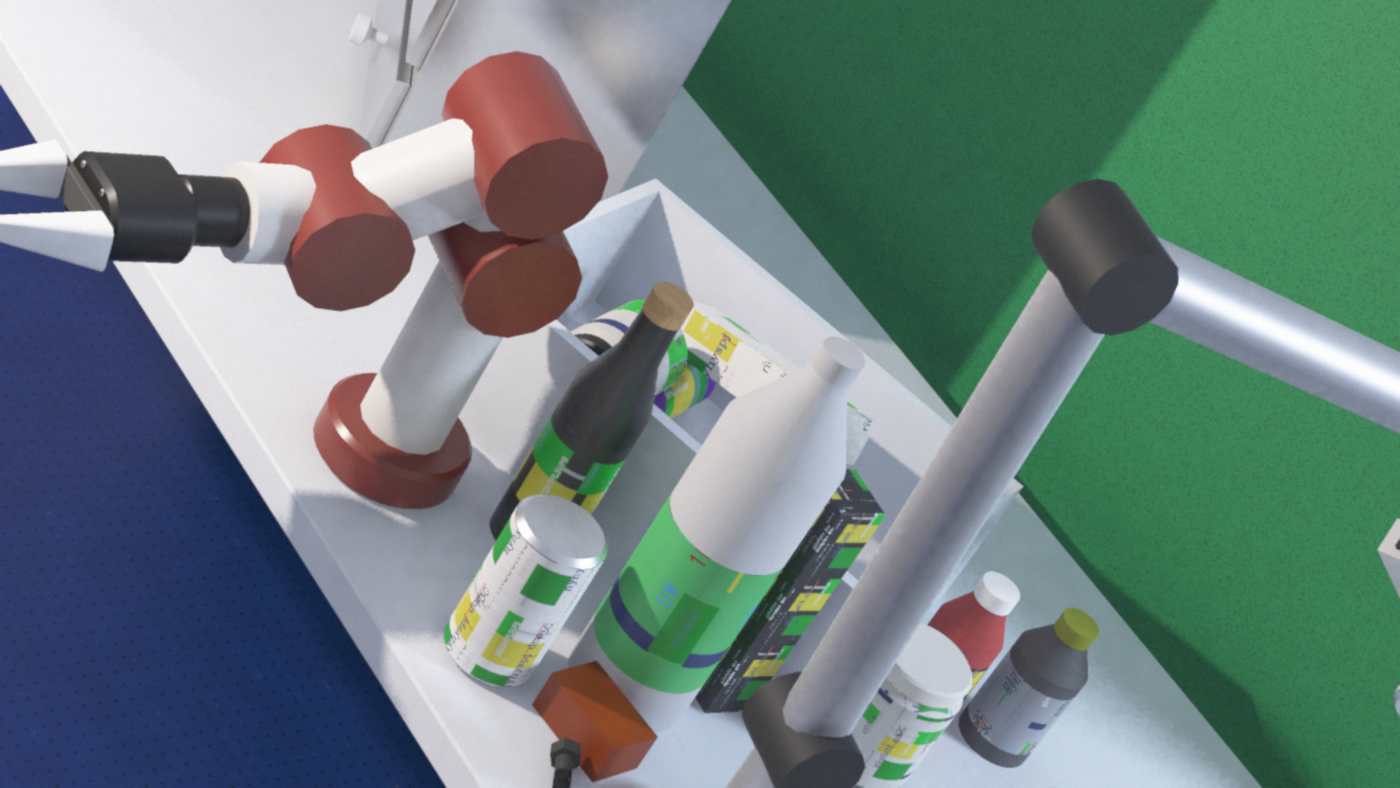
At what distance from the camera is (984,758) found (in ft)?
6.664

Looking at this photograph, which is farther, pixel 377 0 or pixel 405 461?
pixel 377 0

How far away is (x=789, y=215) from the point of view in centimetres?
262.5

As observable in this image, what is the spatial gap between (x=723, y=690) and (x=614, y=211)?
1.377ft

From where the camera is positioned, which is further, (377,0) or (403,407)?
(377,0)

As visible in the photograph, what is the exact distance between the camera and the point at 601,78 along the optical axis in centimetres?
214.3

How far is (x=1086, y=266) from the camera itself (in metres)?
1.484

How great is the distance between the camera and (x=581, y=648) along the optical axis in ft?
6.146

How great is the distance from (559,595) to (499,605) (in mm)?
41

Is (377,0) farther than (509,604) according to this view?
Yes

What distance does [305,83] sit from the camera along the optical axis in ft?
7.521

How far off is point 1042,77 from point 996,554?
43.4 cm

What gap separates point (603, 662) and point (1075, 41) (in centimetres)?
80.6

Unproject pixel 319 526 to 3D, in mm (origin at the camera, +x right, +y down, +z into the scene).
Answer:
(-257, 89, 1873)

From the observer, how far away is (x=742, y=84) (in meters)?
2.661

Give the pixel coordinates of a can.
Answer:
(525, 590)

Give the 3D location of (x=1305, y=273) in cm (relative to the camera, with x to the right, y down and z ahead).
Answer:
(48.4, -9.6, 221.7)

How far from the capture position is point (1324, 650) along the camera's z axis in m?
2.222
